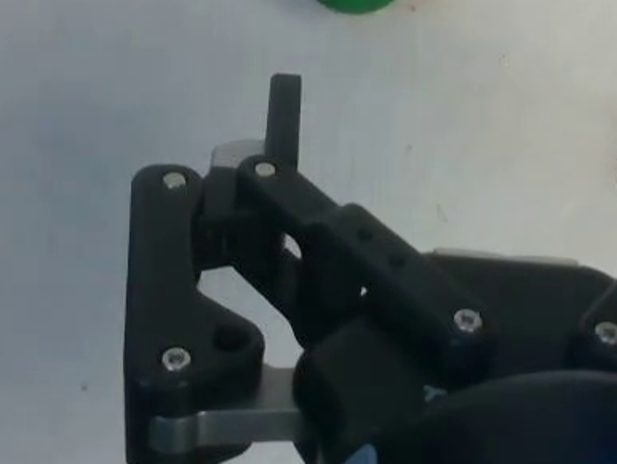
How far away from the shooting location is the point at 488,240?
41.2cm

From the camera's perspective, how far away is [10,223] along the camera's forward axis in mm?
416

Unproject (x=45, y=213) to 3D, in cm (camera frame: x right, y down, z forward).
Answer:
(-10.9, -0.8, 41.2)

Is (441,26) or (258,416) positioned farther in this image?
(441,26)

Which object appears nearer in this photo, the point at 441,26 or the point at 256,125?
the point at 441,26

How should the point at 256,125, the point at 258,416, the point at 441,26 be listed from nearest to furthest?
the point at 258,416 → the point at 441,26 → the point at 256,125

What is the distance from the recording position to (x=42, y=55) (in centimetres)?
36.6

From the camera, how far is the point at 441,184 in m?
0.395

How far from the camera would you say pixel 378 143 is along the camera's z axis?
1.260 feet

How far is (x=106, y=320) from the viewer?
450 mm

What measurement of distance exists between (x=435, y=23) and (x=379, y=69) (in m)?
0.027

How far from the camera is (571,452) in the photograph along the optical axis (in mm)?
109

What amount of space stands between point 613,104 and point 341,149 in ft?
0.348

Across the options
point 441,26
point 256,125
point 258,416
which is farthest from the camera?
point 256,125

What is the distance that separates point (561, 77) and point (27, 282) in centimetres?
24.4

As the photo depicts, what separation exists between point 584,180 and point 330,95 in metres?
0.110

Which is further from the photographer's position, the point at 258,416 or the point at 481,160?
the point at 481,160

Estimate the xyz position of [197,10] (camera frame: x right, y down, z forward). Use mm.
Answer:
(-40, -79, 352)

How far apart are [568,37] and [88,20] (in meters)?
0.174

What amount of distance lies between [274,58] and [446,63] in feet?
0.211

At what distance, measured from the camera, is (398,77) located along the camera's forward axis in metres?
0.366

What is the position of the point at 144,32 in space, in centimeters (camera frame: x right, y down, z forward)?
(-5.9, -7.2, 35.9)

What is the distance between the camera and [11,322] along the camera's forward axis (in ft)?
1.483
